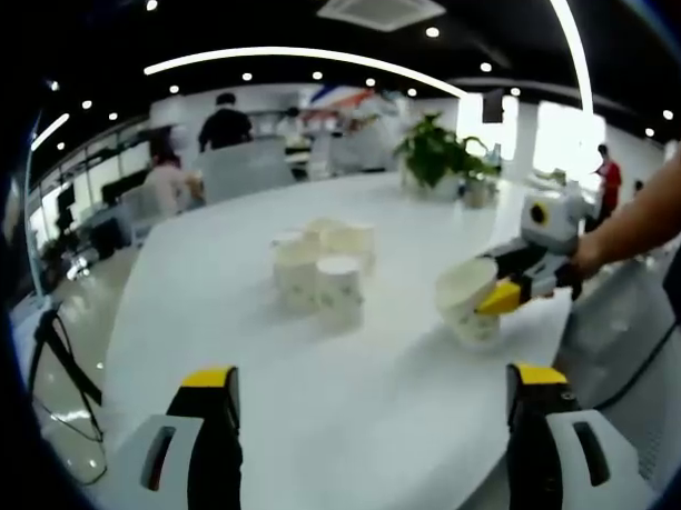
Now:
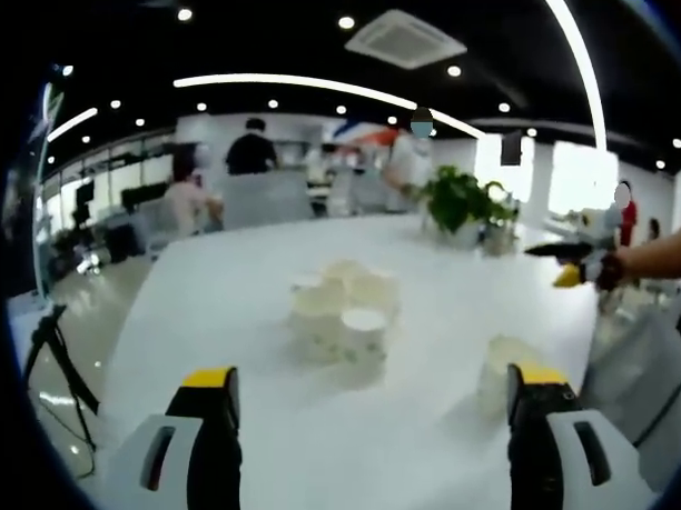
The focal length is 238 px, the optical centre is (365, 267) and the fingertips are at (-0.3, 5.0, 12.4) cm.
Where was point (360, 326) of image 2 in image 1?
[334, 271]
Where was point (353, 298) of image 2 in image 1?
[328, 248]
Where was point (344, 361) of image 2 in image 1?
[323, 307]
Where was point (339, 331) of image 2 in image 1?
[316, 278]
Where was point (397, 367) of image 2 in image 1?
[376, 311]
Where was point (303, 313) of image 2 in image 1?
[281, 265]
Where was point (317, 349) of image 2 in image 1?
[297, 298]
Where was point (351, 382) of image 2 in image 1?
[332, 327]
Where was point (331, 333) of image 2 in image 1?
[309, 282]
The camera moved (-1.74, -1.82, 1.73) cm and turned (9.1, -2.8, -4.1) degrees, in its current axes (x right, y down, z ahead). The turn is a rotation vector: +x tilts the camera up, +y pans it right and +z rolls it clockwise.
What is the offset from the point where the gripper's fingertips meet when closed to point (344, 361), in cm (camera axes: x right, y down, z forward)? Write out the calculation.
In image 1: (323, 307)
Lens distortion: too large to triangulate
Depth ≈ 26.0 cm
Right of the camera ≈ -2.5 cm
Down from the camera ≈ 10.9 cm
Offset = (right, down, depth) − fingertips = (-2.5, 10.9, 26.0) − (-0.3, 5.0, 12.4) = (-2.2, 5.9, 13.6) cm
Between the fingers? no
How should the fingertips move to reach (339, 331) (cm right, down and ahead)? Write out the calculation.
In image 1: (316, 278)
Lens distortion: small
Without the rotation = (316, 278) rotated by (-9.1, 2.8, 4.1) degrees = (325, 313)
Disparity in y = 313 − 331 = -18 px
Pixels from centre = 313 − 267 = 46 px
Depth = (focal length × move down − pixels from centre × move ahead) / disparity = (238 × (-1.82) − 46 × 1.73) / (-18) = (-433.16 − 79.58) / (-18) = -512.74 / (-18) = 28.5 cm
Right of the camera ≈ -3.2 cm
Down from the camera ≈ 7.9 cm
Offset = (right, down, depth) − fingertips = (-3.2, 7.9, 28.5) − (-0.3, 5.0, 12.4) = (-2.9, 2.9, 16.1) cm
Between the fingers? no
